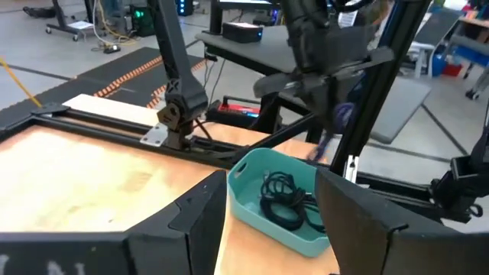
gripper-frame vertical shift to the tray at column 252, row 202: Down by 223 millimetres.
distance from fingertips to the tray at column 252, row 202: 387 millimetres.
